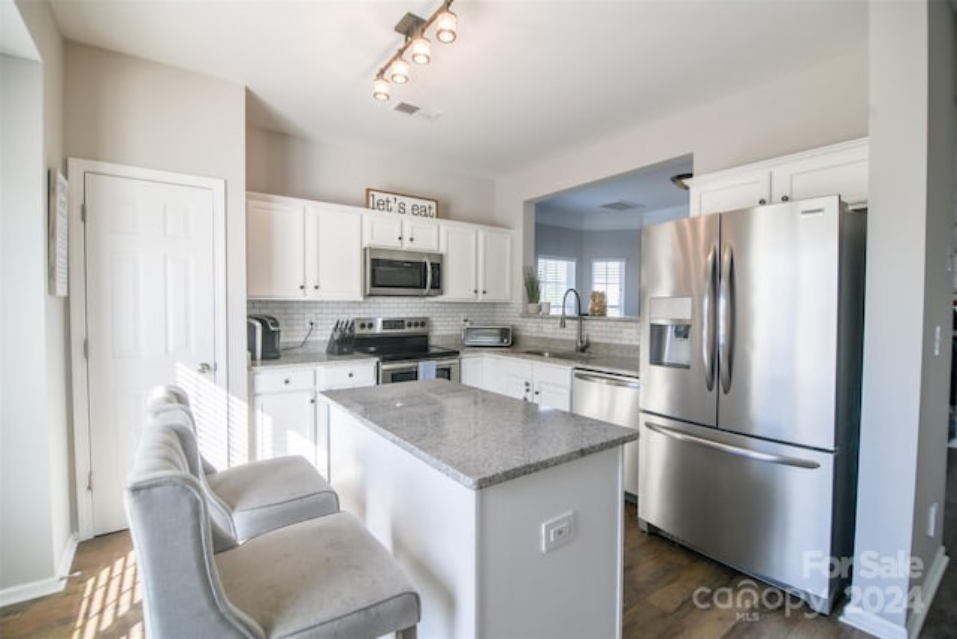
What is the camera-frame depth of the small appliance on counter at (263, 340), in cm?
321.1
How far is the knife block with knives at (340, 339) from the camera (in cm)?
374.2
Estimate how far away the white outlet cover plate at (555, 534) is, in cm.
128.0
